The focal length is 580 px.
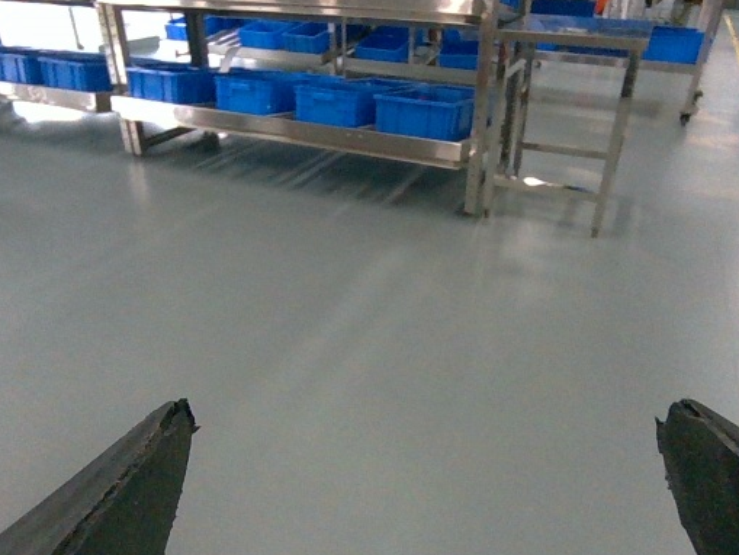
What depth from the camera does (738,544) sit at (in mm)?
81

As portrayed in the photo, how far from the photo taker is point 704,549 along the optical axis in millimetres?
88

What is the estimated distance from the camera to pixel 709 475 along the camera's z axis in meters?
0.086

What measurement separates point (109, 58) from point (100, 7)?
9.27 inches

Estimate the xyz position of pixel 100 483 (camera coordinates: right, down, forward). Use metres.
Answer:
(-0.035, 0.027, 0.077)

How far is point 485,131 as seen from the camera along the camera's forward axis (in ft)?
7.905

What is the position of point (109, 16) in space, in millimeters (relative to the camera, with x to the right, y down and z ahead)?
(-1252, -1258, 2821)

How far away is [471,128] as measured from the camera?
2.510 metres

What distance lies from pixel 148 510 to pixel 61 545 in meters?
0.017

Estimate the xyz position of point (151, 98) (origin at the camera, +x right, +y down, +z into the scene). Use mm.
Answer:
(-1069, -881, 2873)

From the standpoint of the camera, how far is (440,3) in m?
2.096

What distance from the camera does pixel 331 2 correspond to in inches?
89.02

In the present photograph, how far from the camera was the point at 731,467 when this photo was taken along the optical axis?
0.268ft

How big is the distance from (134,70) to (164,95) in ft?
0.693

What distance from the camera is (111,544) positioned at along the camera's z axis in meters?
0.074
